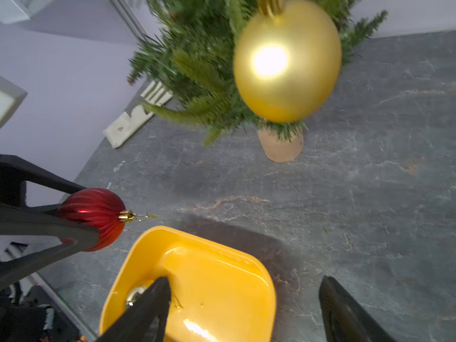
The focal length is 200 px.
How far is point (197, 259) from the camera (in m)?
0.352
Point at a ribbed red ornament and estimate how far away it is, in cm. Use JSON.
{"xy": [92, 218], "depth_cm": 17.5}
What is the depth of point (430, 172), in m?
0.293
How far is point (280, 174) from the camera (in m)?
0.376
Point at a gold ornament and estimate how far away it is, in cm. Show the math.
Pixel: (287, 60)
Edge pixels: (233, 60), (341, 60)
Size in pixels = 341 - 233 = 108 px
True size ≈ 5.5 cm
Distance = focal length · true size / size in pixels = 200 · 5.5 / 108 = 10.2 cm
